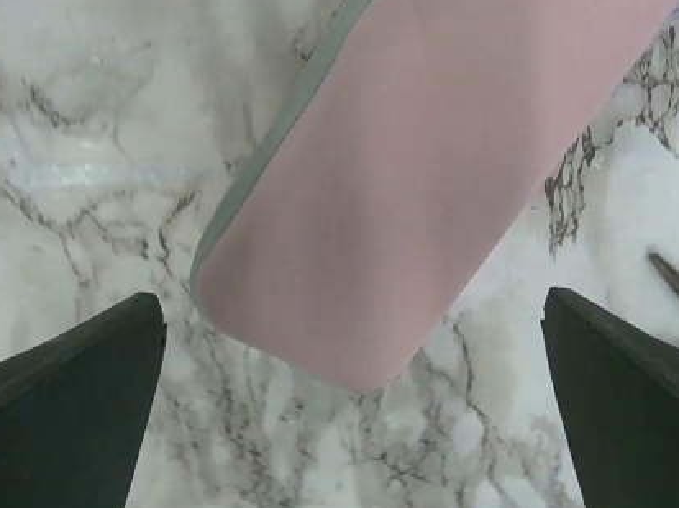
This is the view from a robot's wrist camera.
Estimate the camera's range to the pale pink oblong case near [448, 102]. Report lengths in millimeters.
163 mm
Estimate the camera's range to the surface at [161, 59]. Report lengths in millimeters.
204 mm
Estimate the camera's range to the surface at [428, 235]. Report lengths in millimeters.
175 mm
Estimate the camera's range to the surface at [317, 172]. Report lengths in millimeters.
169 mm
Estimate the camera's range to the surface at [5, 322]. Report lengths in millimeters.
230 mm
